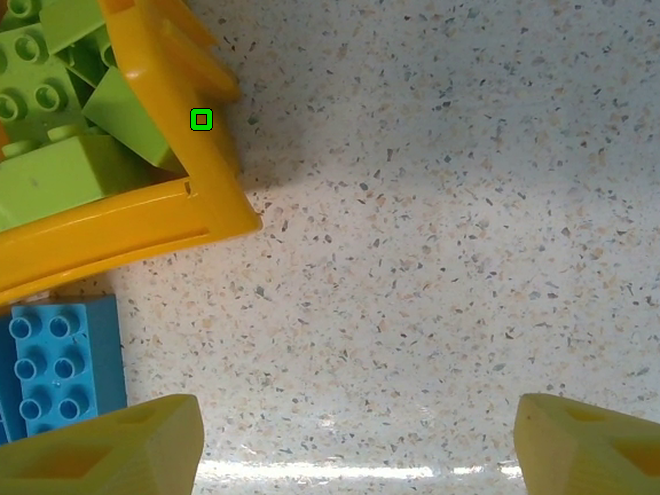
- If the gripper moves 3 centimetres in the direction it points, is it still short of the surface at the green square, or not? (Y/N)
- Y
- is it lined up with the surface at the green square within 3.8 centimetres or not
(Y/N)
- N
